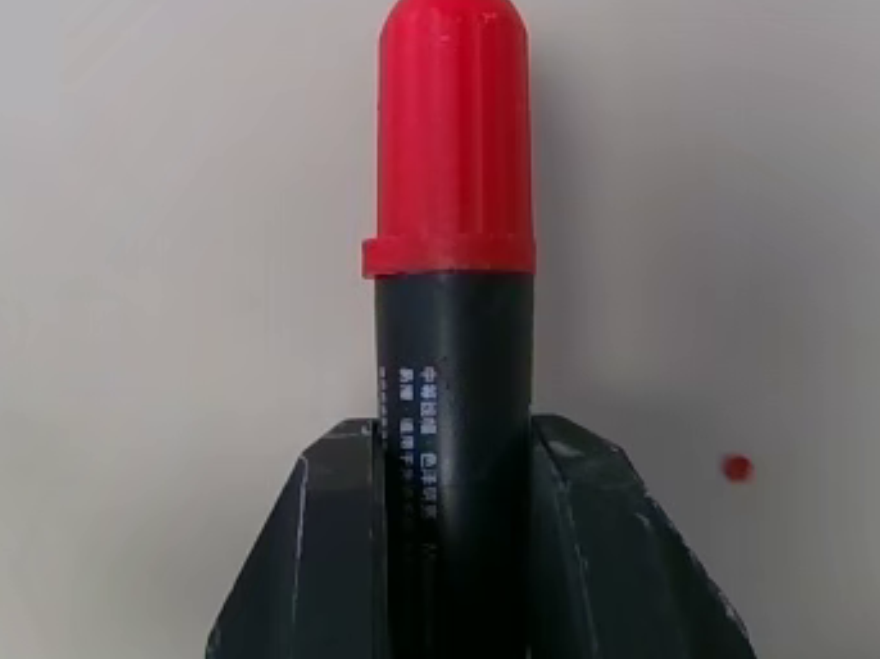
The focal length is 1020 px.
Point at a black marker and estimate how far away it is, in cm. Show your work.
Location: (450, 114)
Endpoints: (380, 428), (527, 428)
Size in pixels = 527 - 380 = 147 px
Real size ≈ 1.6 cm
Depth = focal length * real size / size in pixels = 1020 * 1.6 / 147 = 11.1 cm
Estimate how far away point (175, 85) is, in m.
0.14
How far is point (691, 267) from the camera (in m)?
0.14
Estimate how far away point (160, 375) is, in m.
0.14
